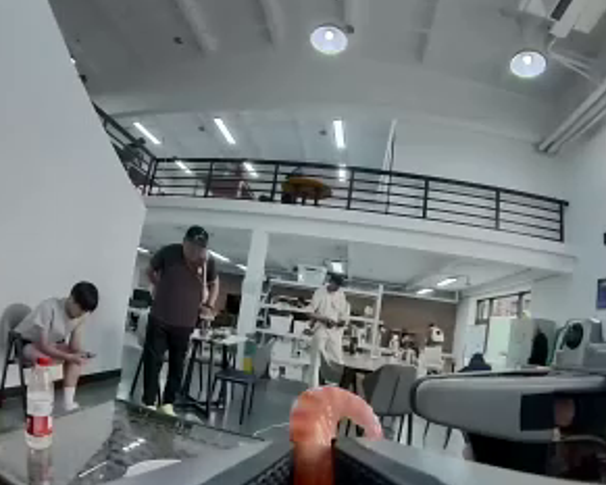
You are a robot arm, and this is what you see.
Operator: Depth-wise, which is further back, the spot at pixel (x=407, y=17) or the spot at pixel (x=407, y=71)?
Robot: The spot at pixel (x=407, y=71)
Operator: Taking 5.6 m as the threshold, is the spot at pixel (x=101, y=232) beyond it from the camera? True or false?
Robot: False
Operator: Judge whether the spot at pixel (x=338, y=111) lies more than 3 m away from the camera. True or false?
Robot: True
Operator: what is distance between the spot at pixel (x=407, y=17) and the spot at pixel (x=338, y=111)
Robot: 1.78 m
Operator: Can you tell how far the spot at pixel (x=548, y=292) is from the camera?
Robot: 4.51 m
Operator: Give me the direct distance from the spot at pixel (x=101, y=232) to the spot at pixel (x=407, y=71).
Robot: 5.10 m
